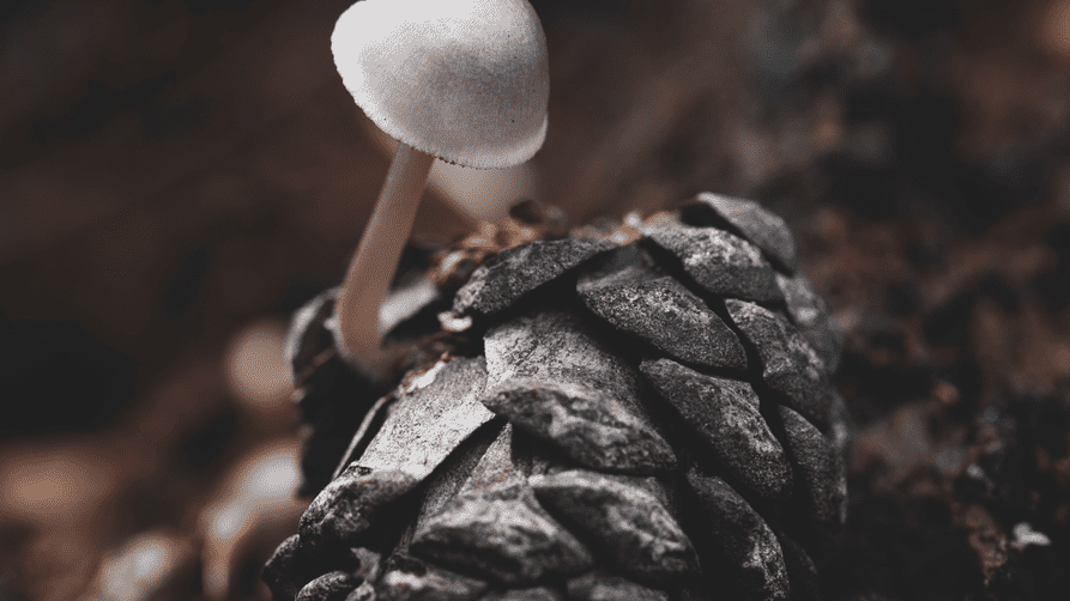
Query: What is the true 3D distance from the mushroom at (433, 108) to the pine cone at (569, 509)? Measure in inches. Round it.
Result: About 1 in
